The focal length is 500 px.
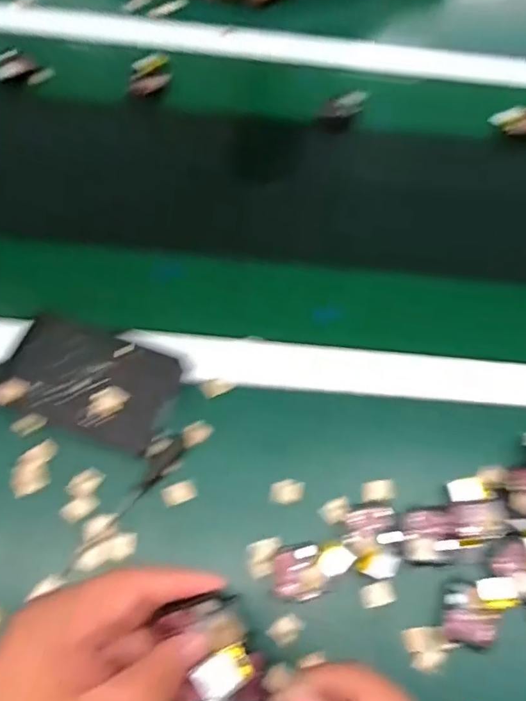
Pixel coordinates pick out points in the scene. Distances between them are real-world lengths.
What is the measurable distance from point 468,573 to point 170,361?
289 millimetres

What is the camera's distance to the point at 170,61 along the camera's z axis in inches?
24.15

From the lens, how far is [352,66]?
73.4cm

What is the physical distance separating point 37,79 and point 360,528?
61.9 cm

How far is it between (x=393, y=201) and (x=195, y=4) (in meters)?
0.390

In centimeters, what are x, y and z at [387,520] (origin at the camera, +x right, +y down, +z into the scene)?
(9.7, 13.3, 37.0)

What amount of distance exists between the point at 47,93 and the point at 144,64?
0.124 metres

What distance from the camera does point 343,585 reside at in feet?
1.160

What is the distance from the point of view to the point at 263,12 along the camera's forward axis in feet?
2.388

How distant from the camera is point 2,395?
1.324 feet

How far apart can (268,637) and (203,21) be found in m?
0.739

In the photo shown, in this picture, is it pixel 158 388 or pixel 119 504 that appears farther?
pixel 158 388

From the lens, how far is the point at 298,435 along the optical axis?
48.3 centimetres

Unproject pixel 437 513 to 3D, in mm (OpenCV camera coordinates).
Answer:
(138, 129, 377)

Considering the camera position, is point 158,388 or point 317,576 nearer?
point 317,576

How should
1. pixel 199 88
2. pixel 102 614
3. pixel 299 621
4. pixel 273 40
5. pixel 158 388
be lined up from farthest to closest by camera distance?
pixel 273 40, pixel 199 88, pixel 158 388, pixel 299 621, pixel 102 614

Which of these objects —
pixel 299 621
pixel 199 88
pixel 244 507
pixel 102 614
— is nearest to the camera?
pixel 102 614

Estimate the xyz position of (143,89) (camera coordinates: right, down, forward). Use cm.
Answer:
(-13.8, -29.9, 60.8)

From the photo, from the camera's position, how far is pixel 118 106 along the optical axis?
2.052 feet

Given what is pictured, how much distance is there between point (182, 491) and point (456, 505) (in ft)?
0.712

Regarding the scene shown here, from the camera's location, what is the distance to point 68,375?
41.4cm

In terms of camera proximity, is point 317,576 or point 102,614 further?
point 317,576

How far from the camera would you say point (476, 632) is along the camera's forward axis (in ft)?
1.097
